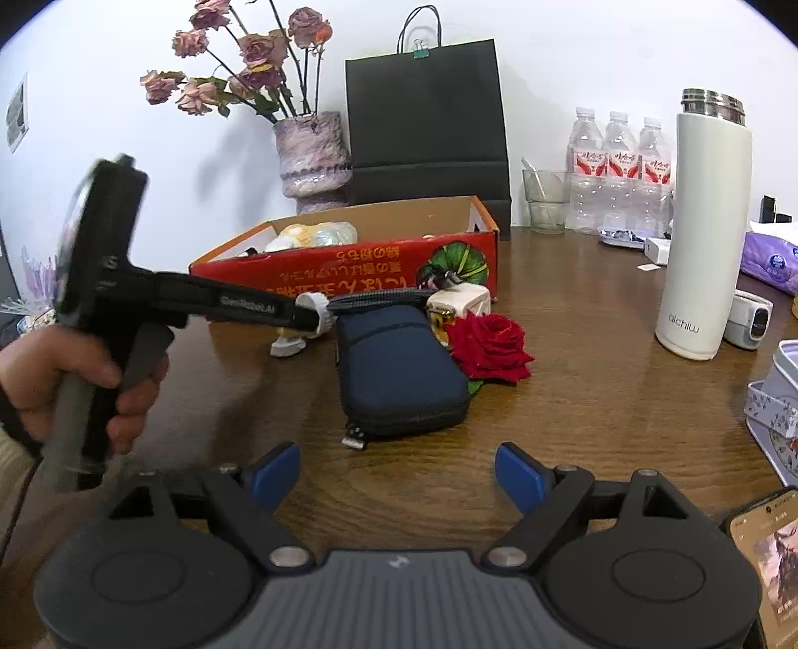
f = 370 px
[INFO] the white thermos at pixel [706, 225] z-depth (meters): 0.18
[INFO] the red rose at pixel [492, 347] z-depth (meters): 0.23
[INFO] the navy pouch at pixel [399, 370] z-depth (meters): 0.21
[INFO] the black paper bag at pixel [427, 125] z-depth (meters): 0.48
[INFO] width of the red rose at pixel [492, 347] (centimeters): 5
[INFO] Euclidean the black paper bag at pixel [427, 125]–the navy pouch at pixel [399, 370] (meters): 0.46
